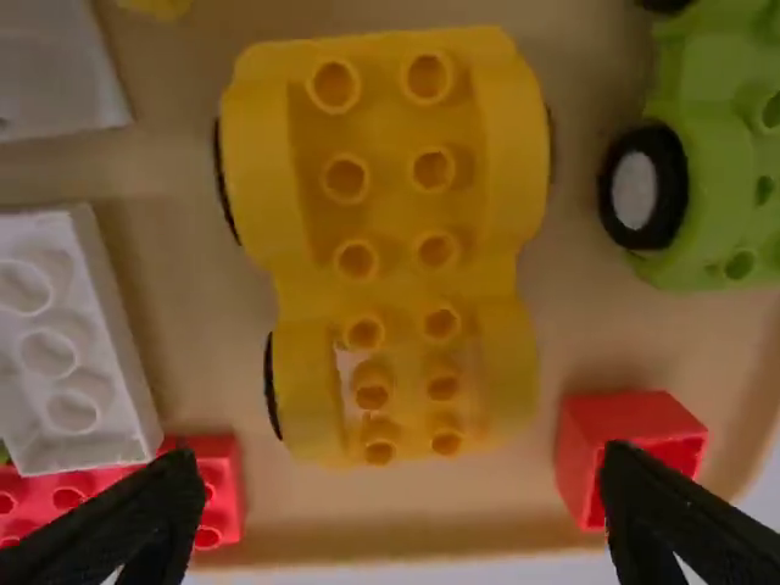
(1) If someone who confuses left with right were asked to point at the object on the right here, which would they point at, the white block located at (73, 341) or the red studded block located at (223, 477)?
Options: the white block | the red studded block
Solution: the white block
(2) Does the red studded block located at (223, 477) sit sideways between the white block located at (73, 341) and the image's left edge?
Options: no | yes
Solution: no
